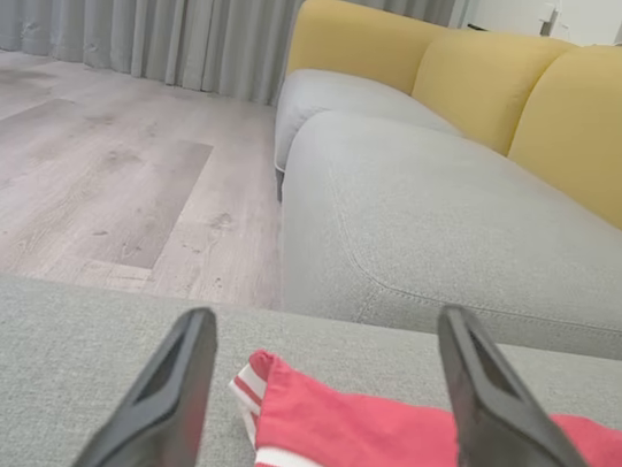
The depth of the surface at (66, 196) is 1.48 m.
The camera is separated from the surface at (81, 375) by 0.27 m.
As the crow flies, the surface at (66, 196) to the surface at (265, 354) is 1.39 m.
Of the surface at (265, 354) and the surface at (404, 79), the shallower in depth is the surface at (265, 354).
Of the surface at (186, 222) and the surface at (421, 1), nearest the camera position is the surface at (186, 222).
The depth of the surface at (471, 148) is 1.34 m.
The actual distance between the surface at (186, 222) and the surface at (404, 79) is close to 1.59 m.
